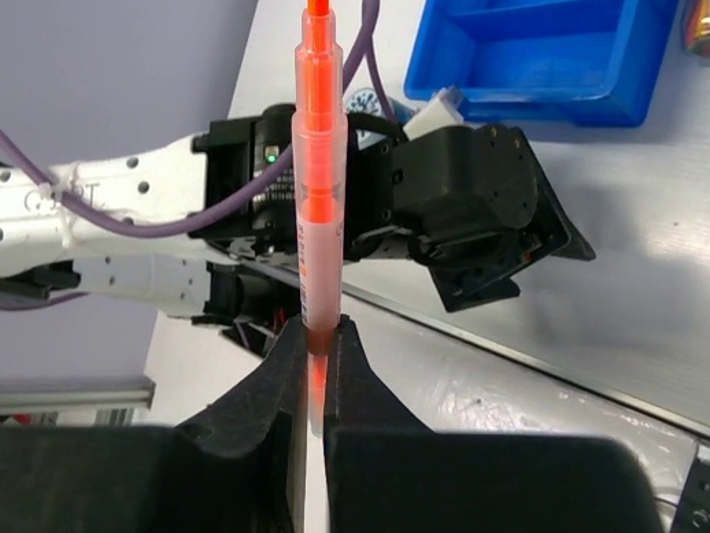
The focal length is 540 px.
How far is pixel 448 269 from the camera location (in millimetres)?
378

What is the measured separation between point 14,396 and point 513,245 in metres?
0.776

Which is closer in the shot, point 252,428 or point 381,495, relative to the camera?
point 381,495

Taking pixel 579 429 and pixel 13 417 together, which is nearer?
pixel 579 429

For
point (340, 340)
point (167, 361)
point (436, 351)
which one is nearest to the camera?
point (340, 340)

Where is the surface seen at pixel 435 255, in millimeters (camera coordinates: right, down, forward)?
(52, -7, 354)

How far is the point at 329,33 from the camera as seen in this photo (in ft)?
0.278

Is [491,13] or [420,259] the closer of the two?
[420,259]

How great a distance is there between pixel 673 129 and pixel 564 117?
8.2 cm

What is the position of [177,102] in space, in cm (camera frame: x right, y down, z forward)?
(-29.3, -27.2, 87.7)

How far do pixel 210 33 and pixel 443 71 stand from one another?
1.730 feet

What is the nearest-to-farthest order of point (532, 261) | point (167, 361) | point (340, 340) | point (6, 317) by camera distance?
1. point (340, 340)
2. point (532, 261)
3. point (6, 317)
4. point (167, 361)

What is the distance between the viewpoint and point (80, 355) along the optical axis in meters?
0.861

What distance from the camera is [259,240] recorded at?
0.275 m

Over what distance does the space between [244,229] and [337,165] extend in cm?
17.7

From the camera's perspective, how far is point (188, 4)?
0.853m

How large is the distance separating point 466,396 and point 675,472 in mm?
177

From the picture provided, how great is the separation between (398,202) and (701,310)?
265 millimetres

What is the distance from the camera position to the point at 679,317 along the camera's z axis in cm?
40.2

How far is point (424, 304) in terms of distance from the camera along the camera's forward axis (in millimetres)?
566

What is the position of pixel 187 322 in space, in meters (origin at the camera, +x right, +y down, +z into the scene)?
(-0.278, 0.093, 0.884)

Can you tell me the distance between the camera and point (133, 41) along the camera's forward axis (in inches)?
31.84

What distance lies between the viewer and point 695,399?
38.9 cm
